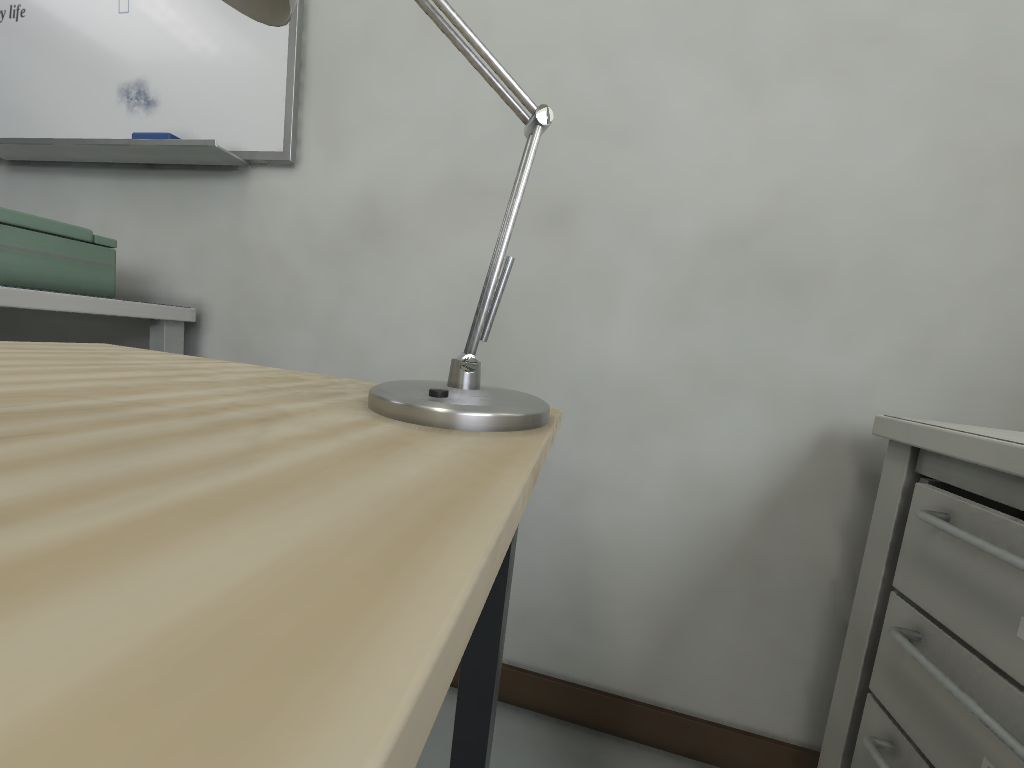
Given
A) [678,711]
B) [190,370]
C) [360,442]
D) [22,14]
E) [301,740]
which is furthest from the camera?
[22,14]

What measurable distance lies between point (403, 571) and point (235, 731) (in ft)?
0.159

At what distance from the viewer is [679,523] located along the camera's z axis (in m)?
0.757

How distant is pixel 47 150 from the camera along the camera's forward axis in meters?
0.939

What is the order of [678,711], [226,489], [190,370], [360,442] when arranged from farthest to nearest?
[678,711]
[190,370]
[360,442]
[226,489]

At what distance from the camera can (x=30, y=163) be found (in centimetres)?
102.8

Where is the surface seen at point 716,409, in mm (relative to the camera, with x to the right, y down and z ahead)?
(392, 49, 727)

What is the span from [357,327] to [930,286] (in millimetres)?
1088

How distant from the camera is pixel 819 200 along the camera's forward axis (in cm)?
66.7

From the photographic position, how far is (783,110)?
2.190 feet

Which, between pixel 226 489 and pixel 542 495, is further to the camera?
pixel 542 495

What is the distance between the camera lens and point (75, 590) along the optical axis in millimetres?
87

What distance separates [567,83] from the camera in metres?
0.736

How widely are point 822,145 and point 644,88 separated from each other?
32.7 centimetres

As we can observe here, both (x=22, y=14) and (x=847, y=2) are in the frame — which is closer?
(x=847, y=2)

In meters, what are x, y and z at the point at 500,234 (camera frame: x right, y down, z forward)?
(-0.011, -0.143, 0.363)

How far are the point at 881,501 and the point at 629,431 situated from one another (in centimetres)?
39.2

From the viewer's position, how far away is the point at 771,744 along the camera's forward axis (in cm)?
74.2

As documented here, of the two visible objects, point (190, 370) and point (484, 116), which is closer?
point (190, 370)

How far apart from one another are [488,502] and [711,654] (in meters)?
0.882

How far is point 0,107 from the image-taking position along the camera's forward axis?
1.013m

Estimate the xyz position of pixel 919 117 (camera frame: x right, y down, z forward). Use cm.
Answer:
(67.6, -44.2, 62.9)

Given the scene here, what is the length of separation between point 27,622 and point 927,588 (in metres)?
0.797
